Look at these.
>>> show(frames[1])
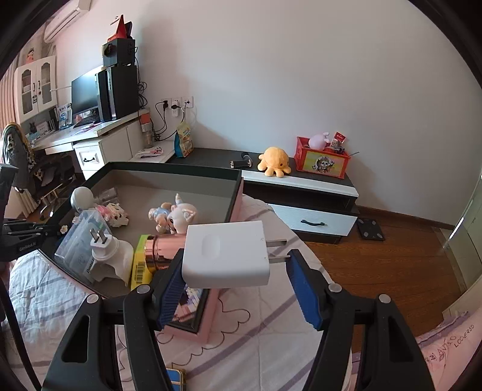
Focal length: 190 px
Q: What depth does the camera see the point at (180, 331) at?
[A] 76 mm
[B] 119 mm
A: [B]
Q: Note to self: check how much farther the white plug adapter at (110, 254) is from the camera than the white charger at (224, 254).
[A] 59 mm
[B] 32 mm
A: [A]
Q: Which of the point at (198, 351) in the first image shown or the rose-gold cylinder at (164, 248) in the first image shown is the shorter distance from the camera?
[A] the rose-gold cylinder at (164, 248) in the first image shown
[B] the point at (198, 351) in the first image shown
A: [B]
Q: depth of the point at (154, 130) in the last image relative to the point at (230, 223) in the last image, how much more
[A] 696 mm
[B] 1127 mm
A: [B]
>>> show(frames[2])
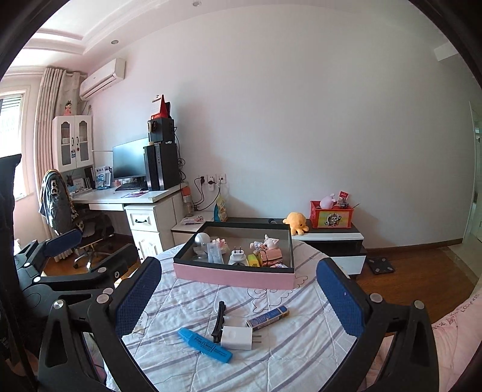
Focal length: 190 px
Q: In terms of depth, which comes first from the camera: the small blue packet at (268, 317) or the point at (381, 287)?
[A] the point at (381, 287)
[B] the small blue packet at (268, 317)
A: [B]
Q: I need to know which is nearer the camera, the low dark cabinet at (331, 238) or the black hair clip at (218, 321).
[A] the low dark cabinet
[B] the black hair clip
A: [B]
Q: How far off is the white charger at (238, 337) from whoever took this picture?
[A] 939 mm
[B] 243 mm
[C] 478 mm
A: [B]
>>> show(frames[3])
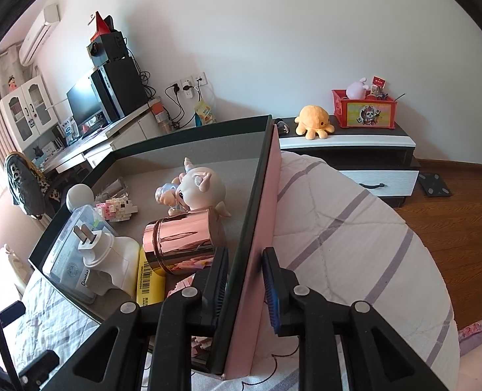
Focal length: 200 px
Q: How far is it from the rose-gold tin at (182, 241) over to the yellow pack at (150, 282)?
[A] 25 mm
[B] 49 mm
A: [B]
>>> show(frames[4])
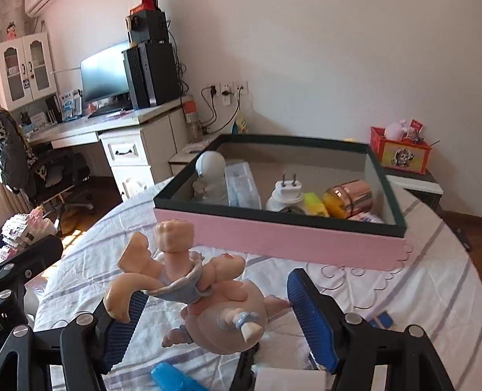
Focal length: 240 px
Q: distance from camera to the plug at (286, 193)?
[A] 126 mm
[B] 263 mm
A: [B]
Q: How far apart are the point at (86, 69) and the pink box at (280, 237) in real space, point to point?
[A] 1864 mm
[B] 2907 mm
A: [A]
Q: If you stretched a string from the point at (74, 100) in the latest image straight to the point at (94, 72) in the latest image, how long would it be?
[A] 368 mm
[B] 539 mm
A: [B]
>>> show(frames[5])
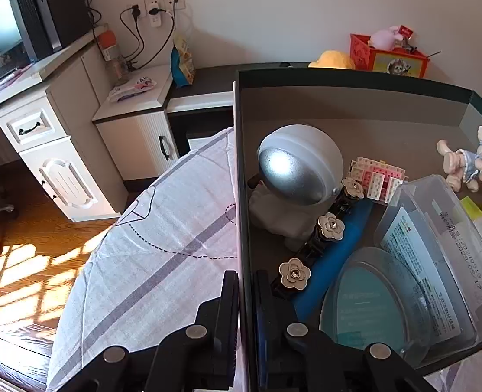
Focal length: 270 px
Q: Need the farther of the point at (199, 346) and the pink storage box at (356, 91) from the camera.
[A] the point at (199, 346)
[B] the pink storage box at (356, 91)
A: [B]
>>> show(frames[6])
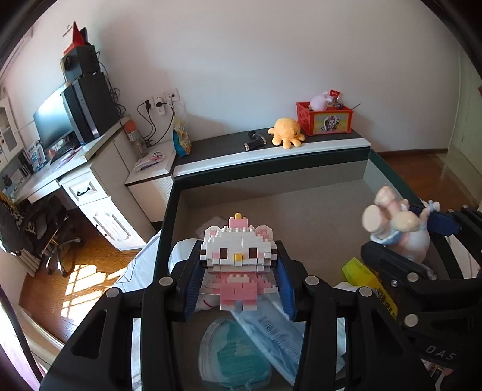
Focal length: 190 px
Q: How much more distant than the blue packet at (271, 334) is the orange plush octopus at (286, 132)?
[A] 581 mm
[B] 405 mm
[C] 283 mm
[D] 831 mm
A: [D]
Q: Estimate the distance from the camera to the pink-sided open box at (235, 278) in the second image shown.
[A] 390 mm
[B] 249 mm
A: [A]
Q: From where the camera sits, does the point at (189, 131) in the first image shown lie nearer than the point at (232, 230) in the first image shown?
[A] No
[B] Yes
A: [A]
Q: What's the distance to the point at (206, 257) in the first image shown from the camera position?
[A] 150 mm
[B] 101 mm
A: [B]
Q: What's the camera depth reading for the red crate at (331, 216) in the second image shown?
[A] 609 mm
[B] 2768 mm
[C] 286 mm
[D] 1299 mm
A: [D]
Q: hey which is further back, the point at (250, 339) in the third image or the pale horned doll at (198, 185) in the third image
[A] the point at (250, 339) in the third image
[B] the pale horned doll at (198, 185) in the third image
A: [B]
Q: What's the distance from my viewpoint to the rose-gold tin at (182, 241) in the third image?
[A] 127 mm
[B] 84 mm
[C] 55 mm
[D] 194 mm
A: [A]
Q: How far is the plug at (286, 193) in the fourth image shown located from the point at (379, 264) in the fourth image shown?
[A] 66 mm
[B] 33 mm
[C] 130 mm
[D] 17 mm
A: [C]
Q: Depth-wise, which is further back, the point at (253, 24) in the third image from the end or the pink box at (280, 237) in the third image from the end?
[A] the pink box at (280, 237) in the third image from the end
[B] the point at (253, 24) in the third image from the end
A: [B]
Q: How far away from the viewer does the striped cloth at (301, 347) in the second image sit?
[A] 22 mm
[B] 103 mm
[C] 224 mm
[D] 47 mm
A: [C]
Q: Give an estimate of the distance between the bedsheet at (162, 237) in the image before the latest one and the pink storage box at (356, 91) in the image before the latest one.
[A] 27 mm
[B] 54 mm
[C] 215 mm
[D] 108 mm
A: [C]
